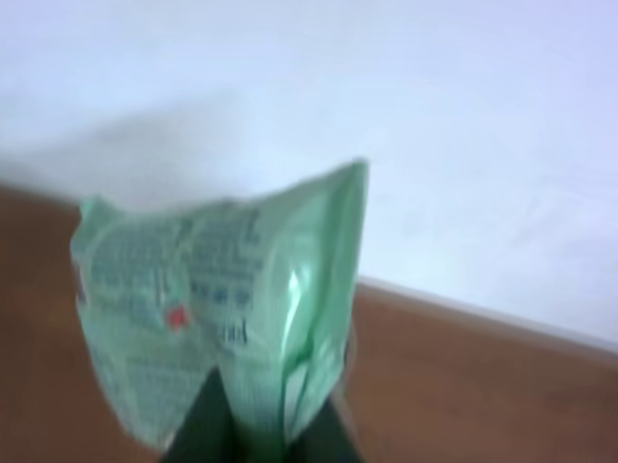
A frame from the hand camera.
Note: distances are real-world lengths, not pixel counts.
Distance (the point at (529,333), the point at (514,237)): 5.9 inches
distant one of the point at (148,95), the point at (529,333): the point at (529,333)
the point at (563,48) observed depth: 10.8 inches
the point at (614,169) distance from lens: 13.0 inches
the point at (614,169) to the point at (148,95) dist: 14.2 inches
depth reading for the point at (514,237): 15.7 inches
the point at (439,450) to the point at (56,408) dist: 13.3 inches
